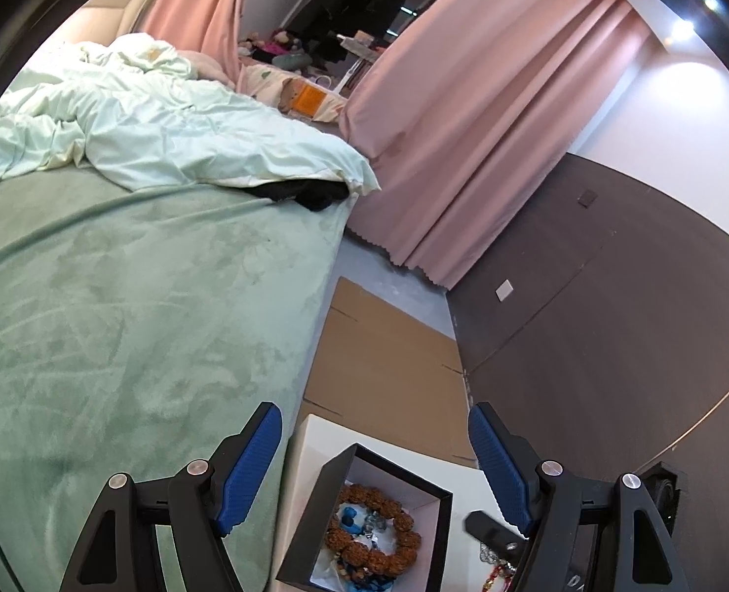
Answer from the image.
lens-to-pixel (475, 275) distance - 1635 millimetres
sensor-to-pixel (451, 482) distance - 289 millimetres
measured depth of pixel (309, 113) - 1107 millimetres
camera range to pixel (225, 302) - 314 millimetres
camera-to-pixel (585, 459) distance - 578 millimetres
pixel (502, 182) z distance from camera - 1366 millimetres
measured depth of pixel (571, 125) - 1116 millimetres
